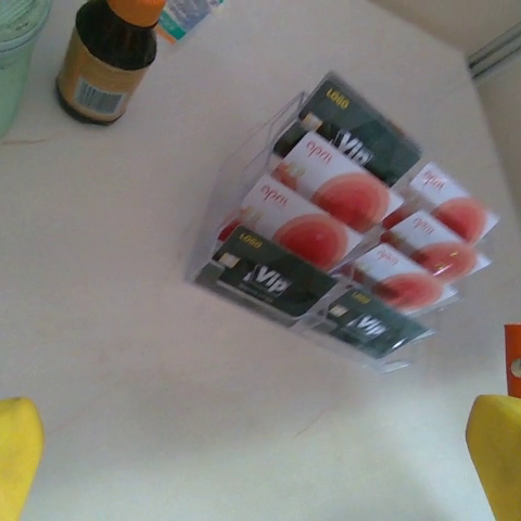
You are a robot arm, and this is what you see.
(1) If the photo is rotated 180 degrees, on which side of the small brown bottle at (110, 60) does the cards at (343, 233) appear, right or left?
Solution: Left
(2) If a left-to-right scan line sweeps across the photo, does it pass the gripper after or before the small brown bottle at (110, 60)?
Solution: After
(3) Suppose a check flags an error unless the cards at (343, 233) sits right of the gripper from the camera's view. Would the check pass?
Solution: Yes
